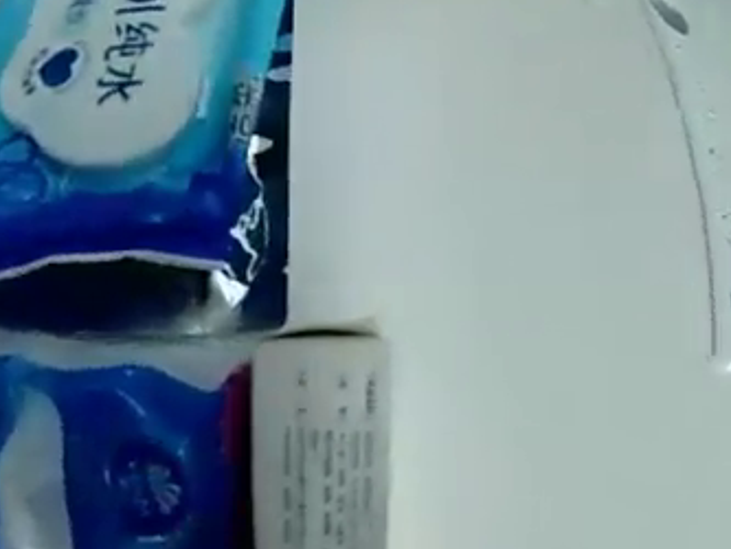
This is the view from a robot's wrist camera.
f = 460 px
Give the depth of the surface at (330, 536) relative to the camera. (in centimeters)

7.9 centimeters

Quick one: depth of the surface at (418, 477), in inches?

5.8 inches

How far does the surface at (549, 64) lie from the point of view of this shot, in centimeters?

19.9 centimeters

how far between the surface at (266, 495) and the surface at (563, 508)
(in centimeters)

13.8 centimeters

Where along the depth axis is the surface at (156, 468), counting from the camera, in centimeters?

8.0 centimeters

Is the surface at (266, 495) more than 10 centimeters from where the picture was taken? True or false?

false

